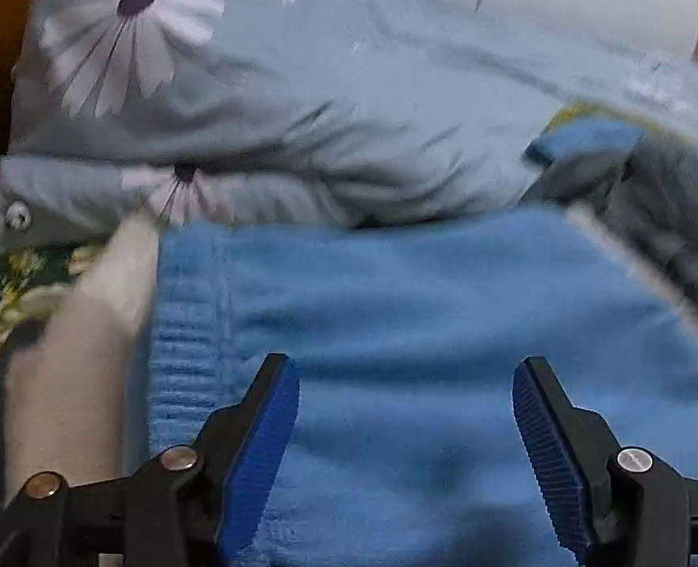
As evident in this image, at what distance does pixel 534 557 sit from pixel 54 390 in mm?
170

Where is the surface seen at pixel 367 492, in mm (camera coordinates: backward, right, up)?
(-128, 4, -58)

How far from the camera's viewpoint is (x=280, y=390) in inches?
4.13

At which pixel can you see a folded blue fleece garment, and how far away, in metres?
[431, 352], 0.157 metres

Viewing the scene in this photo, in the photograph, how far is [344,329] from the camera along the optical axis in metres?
0.159

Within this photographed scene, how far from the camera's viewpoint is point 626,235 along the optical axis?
403 millimetres

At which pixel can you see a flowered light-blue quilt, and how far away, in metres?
[251, 82], 0.440 metres

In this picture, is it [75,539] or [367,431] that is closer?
[75,539]

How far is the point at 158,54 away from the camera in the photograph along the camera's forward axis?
398 mm

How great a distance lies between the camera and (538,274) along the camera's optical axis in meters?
0.188

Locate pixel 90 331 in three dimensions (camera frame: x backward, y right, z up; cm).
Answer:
(-17.4, -10.3, -2.1)

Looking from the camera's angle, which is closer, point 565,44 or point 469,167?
point 469,167

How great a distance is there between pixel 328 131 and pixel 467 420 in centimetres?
37.1

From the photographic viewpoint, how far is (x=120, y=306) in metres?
0.187

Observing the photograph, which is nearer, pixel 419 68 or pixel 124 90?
pixel 124 90

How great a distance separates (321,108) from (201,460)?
1.430 feet

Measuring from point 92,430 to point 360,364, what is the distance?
98 mm

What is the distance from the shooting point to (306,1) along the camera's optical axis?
2.324 feet

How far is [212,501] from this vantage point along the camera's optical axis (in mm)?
72
